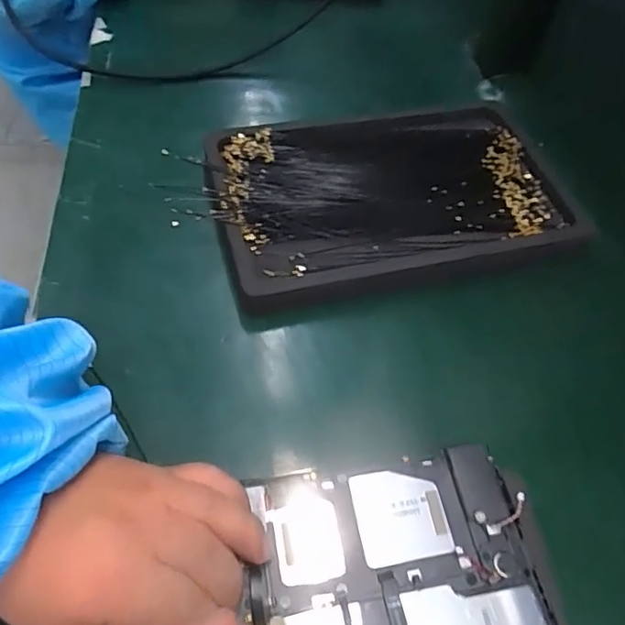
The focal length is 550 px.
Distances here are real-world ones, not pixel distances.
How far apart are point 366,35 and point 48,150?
1108mm

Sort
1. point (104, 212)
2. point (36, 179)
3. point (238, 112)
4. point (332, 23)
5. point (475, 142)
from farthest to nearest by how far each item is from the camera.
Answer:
point (36, 179), point (332, 23), point (238, 112), point (475, 142), point (104, 212)

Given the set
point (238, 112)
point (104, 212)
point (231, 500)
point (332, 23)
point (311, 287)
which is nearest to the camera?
point (231, 500)

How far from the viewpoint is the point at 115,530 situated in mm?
203

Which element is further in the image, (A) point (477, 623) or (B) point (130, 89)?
(B) point (130, 89)

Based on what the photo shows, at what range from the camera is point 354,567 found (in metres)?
0.246

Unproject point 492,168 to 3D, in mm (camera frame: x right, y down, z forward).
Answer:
(134, -107, 410)

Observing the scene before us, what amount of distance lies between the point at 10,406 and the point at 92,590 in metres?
0.071

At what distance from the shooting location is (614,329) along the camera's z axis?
1.670 ft

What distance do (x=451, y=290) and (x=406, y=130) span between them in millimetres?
145

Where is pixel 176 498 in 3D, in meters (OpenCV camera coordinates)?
(-0.054, 0.074, 0.221)

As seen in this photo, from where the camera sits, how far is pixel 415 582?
24.4 centimetres

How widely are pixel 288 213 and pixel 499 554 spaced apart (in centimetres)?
24.0

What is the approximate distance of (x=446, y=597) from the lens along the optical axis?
243 mm

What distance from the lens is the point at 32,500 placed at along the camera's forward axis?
191mm

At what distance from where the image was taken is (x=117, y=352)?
0.325m

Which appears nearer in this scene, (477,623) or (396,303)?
(477,623)

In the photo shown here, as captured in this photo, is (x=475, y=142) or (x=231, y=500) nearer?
(x=231, y=500)

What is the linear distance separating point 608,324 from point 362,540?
1.216 feet

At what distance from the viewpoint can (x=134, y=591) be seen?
19.7cm

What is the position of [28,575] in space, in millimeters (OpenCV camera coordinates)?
(-100, 93, 195)

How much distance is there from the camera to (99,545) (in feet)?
0.649

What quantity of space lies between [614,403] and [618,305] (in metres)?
0.094
